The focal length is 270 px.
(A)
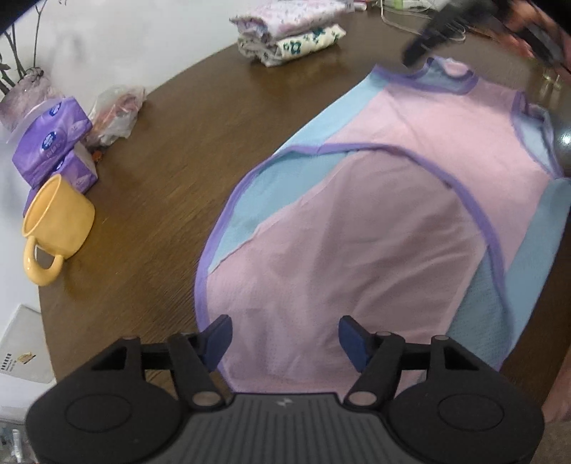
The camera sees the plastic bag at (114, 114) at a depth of 35 centimetres.
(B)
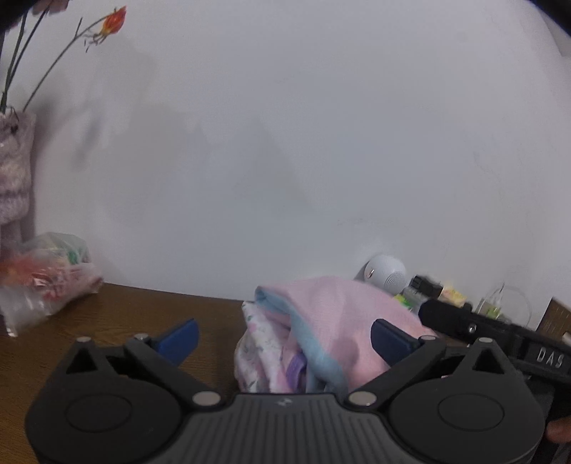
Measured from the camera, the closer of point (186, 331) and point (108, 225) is point (186, 331).
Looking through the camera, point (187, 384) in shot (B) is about 7 centimetres away.
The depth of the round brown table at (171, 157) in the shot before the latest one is 30 centimetres.
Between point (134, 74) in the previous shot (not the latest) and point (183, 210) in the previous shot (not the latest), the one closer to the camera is point (183, 210) in the previous shot (not the latest).
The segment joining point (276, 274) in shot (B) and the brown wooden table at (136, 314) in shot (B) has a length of 23 centimetres.
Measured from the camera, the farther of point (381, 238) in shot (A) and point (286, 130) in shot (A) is point (286, 130) in shot (A).
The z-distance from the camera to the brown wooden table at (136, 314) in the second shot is 29 centimetres.
